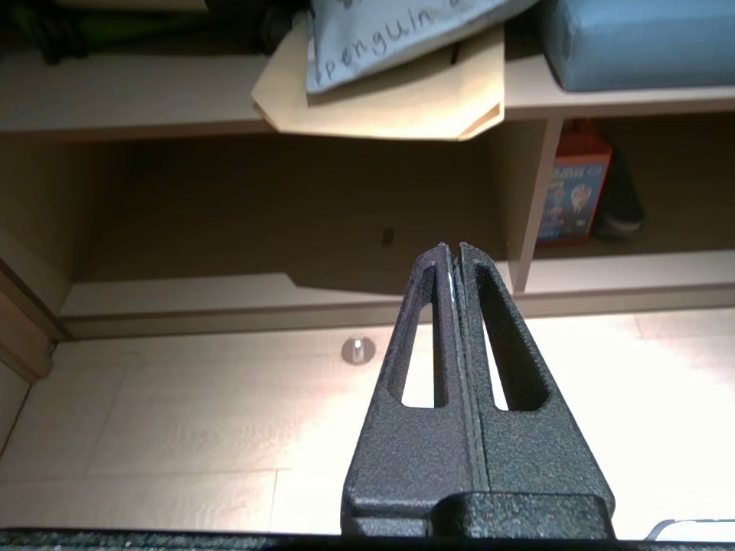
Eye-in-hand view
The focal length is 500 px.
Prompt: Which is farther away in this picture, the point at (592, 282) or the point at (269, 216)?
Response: point at (269, 216)

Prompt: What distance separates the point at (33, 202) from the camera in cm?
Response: 85.9

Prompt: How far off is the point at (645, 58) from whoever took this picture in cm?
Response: 53.8

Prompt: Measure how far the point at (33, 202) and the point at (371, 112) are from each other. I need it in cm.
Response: 62.1

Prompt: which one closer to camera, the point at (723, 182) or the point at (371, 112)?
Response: point at (371, 112)

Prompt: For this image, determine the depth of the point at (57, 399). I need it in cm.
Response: 87.6

